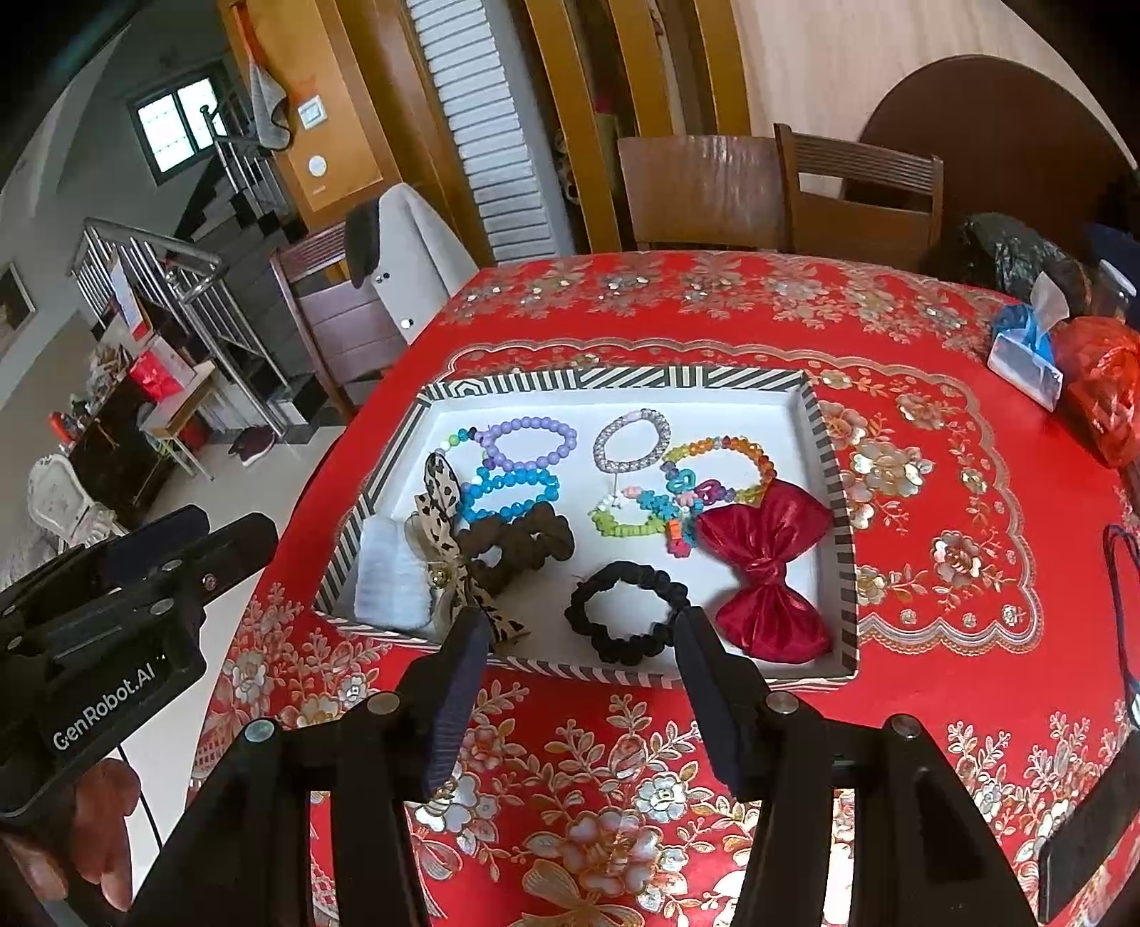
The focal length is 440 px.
In the camera view, which way is the brown scrunchie located at [536, 535] from the red bow: left or right? -> left
Going from the red bow located at [766, 619] to the tray located at [769, 407], what are the camera-frame left/right, up/down and forward/back distances? (Unit: centimeters) Positive means right and down and forward. -> [5.4, -13.8, 10.7]
In screen terms, is the tray located at [769, 407] up or down from the black scrunchie located at [627, 652]? -> up
Does the black scrunchie located at [627, 652] stay within the width that fits between gripper fingers opened to 11cm? -> Yes
Going from the black scrunchie located at [627, 652] to the brown scrunchie located at [536, 535], what are the camera-frame left/right, up/down and forward/back distances? (Unit: centimeters) Count right and down and forward as positive. -> [-5.3, -5.9, 5.7]
